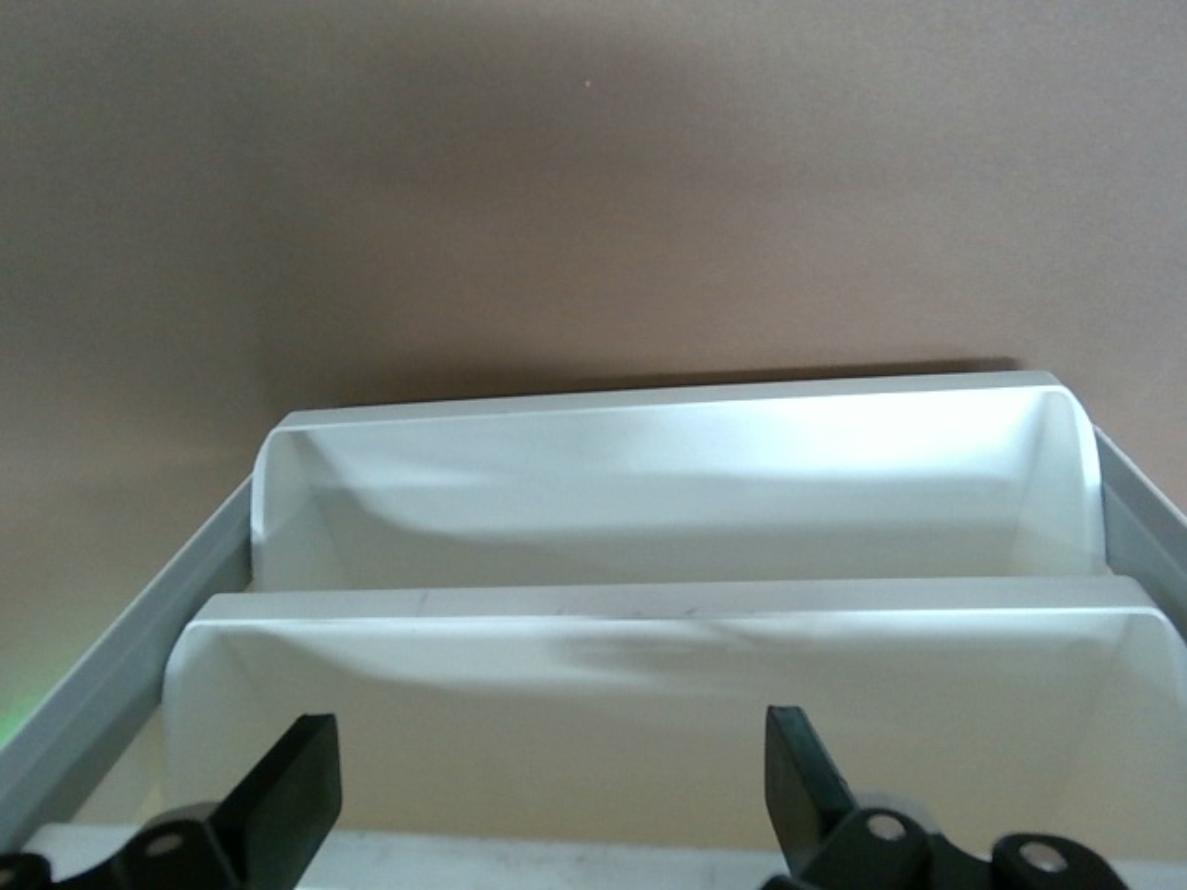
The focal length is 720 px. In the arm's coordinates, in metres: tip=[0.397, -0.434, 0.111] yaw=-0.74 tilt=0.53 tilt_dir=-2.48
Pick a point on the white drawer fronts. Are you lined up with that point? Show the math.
White drawer fronts: at (666, 633)
Where the gripper would land: (554, 724)
Gap right in the picture ≈ 0.025 m
Gap up in the picture ≈ 0.007 m
Picture right, in the arm's axes = (cos(yaw), sin(yaw)) = (cos(-0.74), sin(-0.74)) = (0.738, -0.674)
Picture up, in the arm's axes = (-sin(yaw), cos(yaw)) = (0.674, 0.738)
Move = gap right · picture right + gap up · picture up = 0.025 · (0.738, -0.674) + 0.007 · (0.674, 0.738) = (0.023, -0.012) m
Target = tip + move = (0.397, -0.434) + (0.023, -0.012) = (0.420, -0.446) m
Distance to move = √(0.023² + (-0.012)²) = 0.026 m
Lined up (within 0.02 m)? 0.026 ≥ 0.02, so no
